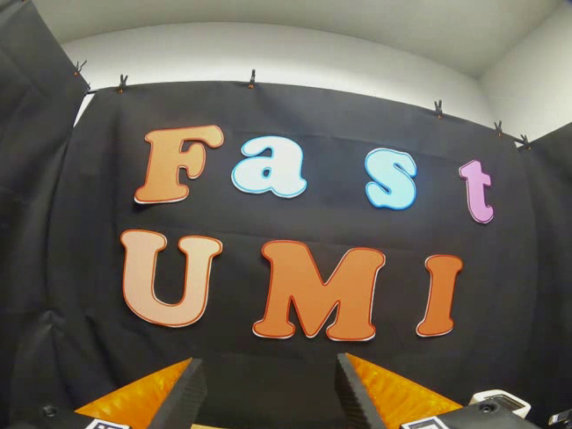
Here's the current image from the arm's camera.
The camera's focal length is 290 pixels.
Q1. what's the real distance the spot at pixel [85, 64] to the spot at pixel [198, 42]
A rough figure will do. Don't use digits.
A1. Sixty-one inches.

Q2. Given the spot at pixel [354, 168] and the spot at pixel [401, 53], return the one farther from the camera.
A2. The spot at pixel [401, 53].

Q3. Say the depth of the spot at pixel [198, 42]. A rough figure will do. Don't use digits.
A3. Eighty-three inches.

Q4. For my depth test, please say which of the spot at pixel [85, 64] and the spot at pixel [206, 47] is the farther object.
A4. The spot at pixel [206, 47].

